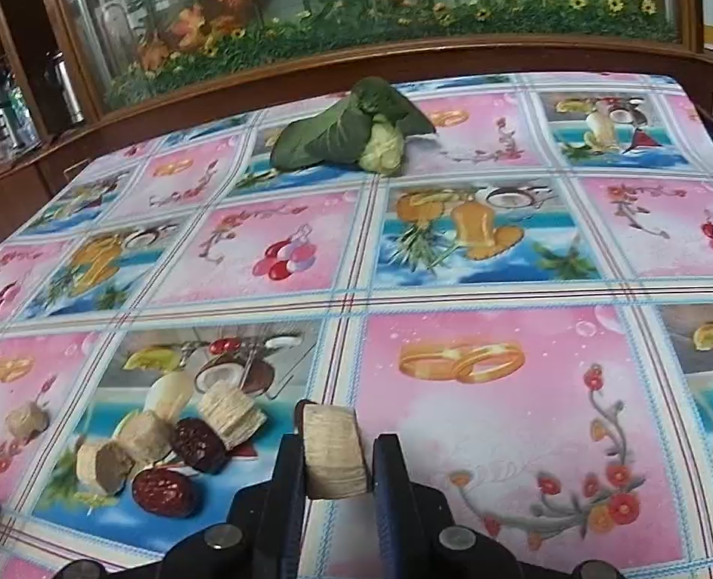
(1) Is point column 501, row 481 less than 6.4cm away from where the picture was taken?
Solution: nope
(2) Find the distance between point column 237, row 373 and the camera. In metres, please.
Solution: 0.213m
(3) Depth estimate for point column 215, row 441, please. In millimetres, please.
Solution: 167mm
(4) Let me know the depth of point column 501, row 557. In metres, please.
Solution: 0.068m
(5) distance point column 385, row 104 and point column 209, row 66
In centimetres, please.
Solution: 107.9cm
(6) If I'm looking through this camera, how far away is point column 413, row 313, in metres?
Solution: 0.226m
